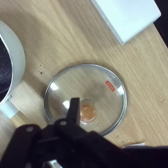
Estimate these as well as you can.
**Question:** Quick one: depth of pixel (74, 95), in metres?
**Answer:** ~0.392m

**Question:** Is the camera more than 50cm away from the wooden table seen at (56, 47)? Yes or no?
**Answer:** no

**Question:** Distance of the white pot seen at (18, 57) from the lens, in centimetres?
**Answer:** ~31.5cm

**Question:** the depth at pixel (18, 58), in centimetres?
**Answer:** ~31.5cm

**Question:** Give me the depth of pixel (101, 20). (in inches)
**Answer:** ~13.8in

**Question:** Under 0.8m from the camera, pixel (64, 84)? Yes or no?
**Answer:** yes

